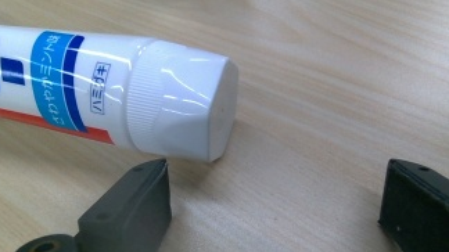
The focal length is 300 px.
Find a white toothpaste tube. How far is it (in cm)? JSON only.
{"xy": [132, 92], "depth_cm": 8.7}
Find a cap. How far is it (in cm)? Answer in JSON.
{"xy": [183, 83], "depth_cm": 8.7}
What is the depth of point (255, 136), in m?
0.12
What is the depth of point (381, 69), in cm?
14.1
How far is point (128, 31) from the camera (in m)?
0.15
